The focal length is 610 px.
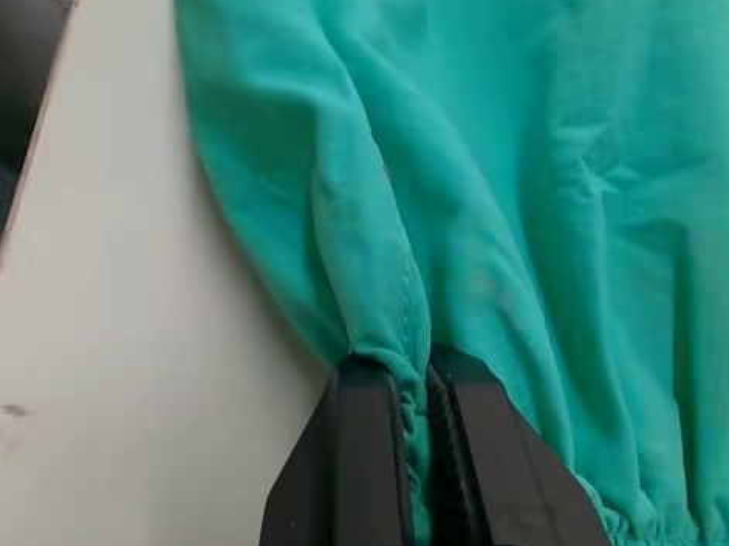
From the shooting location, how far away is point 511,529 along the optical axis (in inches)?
2.37

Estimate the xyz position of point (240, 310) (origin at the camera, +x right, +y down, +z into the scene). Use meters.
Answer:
(-0.022, 0.007, 0.110)

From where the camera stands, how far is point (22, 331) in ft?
0.346

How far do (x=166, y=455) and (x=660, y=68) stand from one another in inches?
4.66

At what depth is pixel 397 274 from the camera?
0.297 ft

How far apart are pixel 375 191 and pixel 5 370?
0.071 meters

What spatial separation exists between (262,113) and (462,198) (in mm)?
37

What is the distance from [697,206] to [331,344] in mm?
71

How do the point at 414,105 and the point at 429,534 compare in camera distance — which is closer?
the point at 429,534

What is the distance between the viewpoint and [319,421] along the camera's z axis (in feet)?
0.237

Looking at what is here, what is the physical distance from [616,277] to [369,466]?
0.065 meters

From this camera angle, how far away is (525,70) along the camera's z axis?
0.123 metres

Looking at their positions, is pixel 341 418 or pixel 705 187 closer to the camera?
pixel 341 418

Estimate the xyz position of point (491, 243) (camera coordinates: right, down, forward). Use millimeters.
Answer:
(20, -5, 100)

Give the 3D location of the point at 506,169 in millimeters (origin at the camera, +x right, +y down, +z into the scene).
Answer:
(26, -19, 115)

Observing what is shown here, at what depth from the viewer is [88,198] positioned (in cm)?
11.3

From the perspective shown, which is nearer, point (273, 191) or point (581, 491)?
point (581, 491)

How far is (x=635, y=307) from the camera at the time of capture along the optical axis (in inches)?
4.24

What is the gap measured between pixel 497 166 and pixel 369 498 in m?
0.072

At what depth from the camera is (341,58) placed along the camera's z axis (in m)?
0.112

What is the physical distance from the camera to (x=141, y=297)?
110mm
